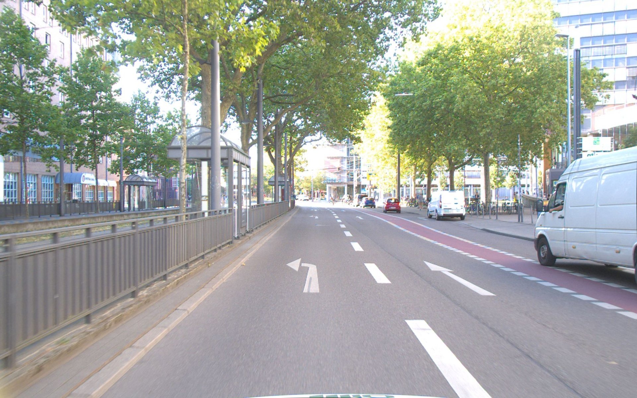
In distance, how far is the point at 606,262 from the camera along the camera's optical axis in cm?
1072

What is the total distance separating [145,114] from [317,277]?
45.3 metres

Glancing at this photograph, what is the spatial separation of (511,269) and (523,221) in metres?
20.3

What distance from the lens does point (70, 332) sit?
4952 mm

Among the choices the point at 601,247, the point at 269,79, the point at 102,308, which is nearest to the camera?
the point at 102,308

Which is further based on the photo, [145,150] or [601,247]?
[145,150]

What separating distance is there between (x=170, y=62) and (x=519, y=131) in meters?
40.0

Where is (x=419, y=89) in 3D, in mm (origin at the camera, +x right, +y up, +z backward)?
(7431, 7860, -41626)

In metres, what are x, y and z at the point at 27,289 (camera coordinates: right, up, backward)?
(-2.33, -0.70, -4.21)

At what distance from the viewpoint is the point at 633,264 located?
9.82 meters

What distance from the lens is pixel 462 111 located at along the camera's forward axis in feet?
142

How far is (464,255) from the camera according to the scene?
15.3 meters

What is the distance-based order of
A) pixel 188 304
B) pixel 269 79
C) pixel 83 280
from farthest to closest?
1. pixel 269 79
2. pixel 188 304
3. pixel 83 280

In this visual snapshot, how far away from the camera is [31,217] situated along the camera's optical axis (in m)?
32.1

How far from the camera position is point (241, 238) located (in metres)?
16.3

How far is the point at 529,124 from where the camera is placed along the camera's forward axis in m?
40.3

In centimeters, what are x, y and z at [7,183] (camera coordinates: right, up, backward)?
(-3035, 114, -5140)

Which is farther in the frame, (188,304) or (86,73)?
(86,73)

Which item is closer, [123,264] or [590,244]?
[123,264]

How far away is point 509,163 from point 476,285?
4794 centimetres

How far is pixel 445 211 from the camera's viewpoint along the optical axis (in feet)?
122

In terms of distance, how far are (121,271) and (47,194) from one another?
2377 inches

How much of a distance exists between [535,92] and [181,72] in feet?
120
